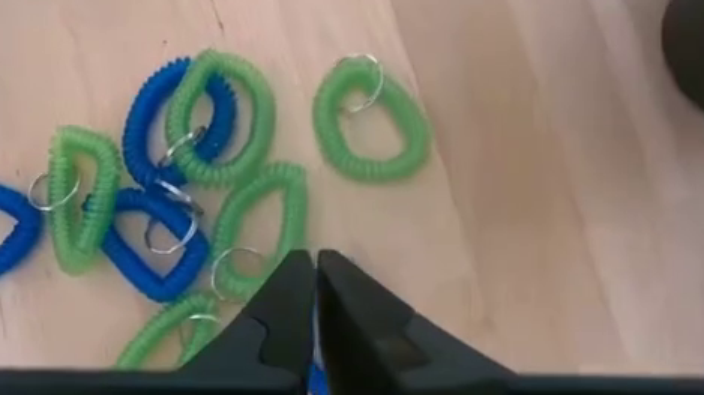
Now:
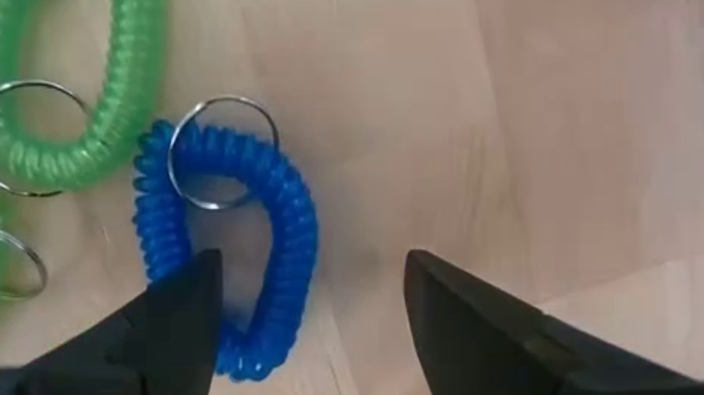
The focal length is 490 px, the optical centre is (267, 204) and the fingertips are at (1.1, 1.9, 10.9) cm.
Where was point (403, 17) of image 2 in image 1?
[421, 220]
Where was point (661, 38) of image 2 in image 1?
[560, 235]
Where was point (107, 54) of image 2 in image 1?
[278, 234]
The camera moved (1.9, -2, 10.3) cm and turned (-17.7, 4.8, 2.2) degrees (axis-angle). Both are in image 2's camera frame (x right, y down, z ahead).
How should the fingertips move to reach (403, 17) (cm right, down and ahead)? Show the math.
Match in image 1: (421, 220)
Lens distortion: small
With the camera's turn undone = (421, 220) rotated by (17.7, -4.8, -2.2) degrees = (379, 61)
Shift in y = 61 - 17 = 44 px
Pixels from centre = 61 - 204 = -143 px
Depth = (focal length × move down - pixels from centre × move ahead) / shift = (490 × (-2) - (-143) × 10.3) / 44 = (-980 - (-1472.9)) / 44 = 492.9 / 44 = 11.2 cm
Right of the camera = (x - centre x) × depth / focal length = (403 - 267) × 11.2 / 490 = 3.1 cm
Down from the camera = (y - centre y) × depth / focal length = (17 - 204) × 11.2 / 490 = -4.3 cm
From the fingertips = (right, down, depth) - fingertips = (3.1, -4.3, 11.2) - (1.1, 1.9, 10.9) = (2.0, -6.2, 0.3) cm
Would closing now pinch that exact spot? no
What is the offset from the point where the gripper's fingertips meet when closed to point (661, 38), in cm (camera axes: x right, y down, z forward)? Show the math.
Match in image 1: (560, 235)
Lens distortion: small
With the camera's turn undone = (560, 235) rotated by (17.7, -4.8, -2.2) degrees = (513, 73)
Shift in x = 513 - 661 = -148 px
Pixels from centre = 513 - 267 = 246 px
Depth = (focal length × move right - pixels from centre × move ahead) / shift = (490 × 1.9 - 246 × 10.3) / (-148) = (931 - 2533.8) / (-148) = -1602.8 / (-148) = 10.8 cm
Right of the camera = (x - centre x) × depth / focal length = (661 - 267) × 10.8 / 490 = 8.7 cm
Down from the camera = (y - centre y) × depth / focal length = (38 - 204) × 10.8 / 490 = -3.7 cm
From the fingertips = (right, down, depth) - fingertips = (8.7, -3.7, 10.8) - (1.1, 1.9, 10.9) = (7.6, -5.6, -0.1) cm
Would closing now pinch that exact spot? no
